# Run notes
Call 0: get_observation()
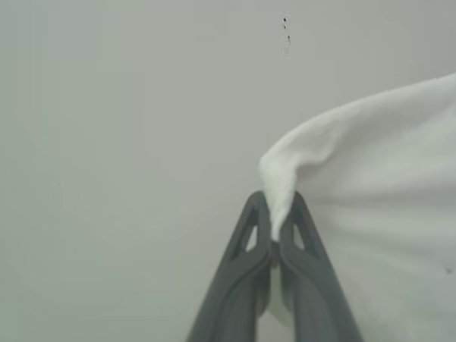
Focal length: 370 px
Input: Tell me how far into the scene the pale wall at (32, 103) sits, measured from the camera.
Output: About 22.3 inches.
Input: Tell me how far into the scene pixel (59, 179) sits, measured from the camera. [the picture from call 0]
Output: That's 23.0 inches.
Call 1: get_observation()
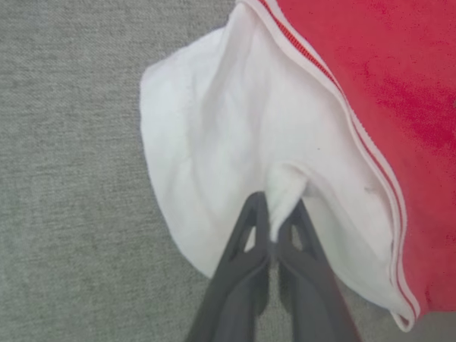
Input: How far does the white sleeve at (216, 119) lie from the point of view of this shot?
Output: Somewhere near 5.7 inches.
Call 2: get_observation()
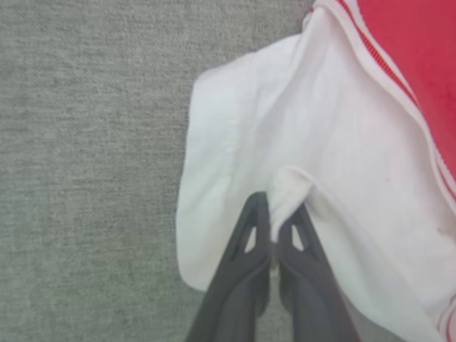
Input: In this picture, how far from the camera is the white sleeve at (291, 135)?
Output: Somewhere near 5.1 inches.
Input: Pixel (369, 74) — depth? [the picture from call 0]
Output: Looks like 21.6 inches.
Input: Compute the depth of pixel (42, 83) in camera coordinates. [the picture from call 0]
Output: Maybe 22.0 inches.
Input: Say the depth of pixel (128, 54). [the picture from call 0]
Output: Somewhere near 21.7 inches.
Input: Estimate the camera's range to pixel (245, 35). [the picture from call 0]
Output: Close to 21.4 inches.
